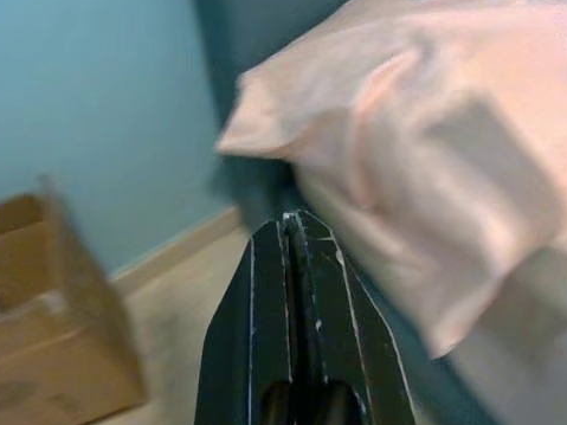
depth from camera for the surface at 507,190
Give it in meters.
0.435 meters
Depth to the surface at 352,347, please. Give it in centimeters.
7.0 centimeters
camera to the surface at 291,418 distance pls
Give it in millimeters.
71 millimeters
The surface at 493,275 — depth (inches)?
16.8 inches
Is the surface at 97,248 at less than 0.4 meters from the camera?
no
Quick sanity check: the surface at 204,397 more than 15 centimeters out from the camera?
no
